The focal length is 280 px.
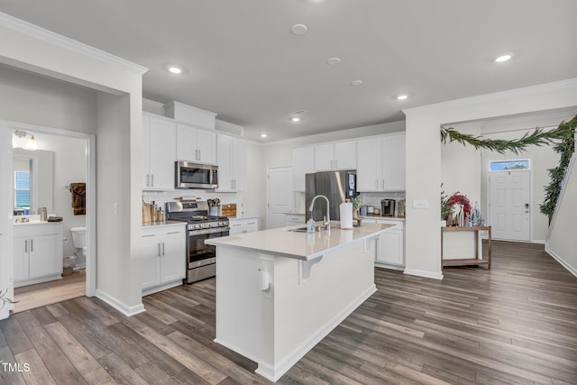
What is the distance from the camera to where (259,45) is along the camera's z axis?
2590 millimetres

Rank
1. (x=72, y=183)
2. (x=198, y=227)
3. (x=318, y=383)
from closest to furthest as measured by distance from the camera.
(x=318, y=383), (x=198, y=227), (x=72, y=183)

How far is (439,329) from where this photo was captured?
2656mm

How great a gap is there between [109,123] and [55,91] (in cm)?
69

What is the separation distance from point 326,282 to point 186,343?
136 centimetres

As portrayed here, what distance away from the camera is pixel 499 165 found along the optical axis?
7633 millimetres

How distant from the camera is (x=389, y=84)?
350 centimetres

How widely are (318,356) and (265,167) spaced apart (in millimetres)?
5516

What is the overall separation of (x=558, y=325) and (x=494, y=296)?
2.61ft

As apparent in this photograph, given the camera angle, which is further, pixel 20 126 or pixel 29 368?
pixel 20 126

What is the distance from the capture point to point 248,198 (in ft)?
22.5

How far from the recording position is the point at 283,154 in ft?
22.8

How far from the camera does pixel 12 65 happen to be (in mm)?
2305

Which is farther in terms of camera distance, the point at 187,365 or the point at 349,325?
the point at 349,325

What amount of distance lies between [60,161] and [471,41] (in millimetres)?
6129

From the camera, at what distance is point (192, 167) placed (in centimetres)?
434

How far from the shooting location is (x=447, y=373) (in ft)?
6.60

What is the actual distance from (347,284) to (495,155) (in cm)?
708

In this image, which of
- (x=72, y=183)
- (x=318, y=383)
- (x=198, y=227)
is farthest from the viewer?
(x=72, y=183)

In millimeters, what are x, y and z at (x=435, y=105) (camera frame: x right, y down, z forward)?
(2223, -1313, 4203)

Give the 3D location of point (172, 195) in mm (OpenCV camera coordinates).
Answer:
(-1863, 43, 4453)

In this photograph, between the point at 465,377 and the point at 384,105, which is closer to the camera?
the point at 465,377

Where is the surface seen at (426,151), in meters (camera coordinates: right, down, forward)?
(2.15, -0.63, 4.31)
